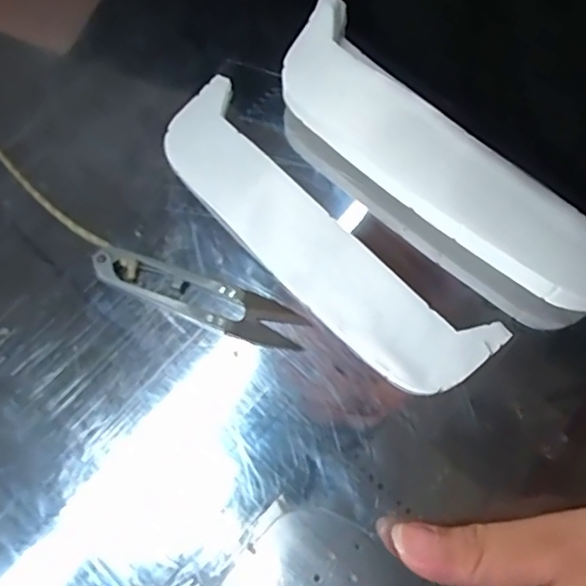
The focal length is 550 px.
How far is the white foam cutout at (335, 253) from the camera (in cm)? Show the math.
Endpoints: (176, 114), (470, 376)
True size ~ 19.2 cm
Size in the image = sqrt((470 - 176)**2 + (376 - 114)**2) = 394 px
Depth = focal length * true size / size in the image = 550 * 19.2 / 394 = 26.8 cm
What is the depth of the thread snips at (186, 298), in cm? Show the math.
Endpoints: (95, 252), (305, 326)
True size ~ 10.3 cm
Size in the image = sqrt((305 - 95)**2 + (326 - 252)**2) = 223 px
Depth = focal length * true size / size in the image = 550 * 10.3 / 223 = 25.4 cm
